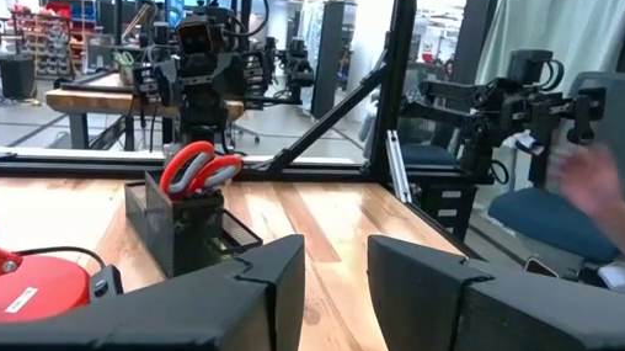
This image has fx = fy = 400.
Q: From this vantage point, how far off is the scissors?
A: Roughly 396 millimetres.
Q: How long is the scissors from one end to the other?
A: Estimated 73 millimetres.
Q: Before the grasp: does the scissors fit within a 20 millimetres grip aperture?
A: no
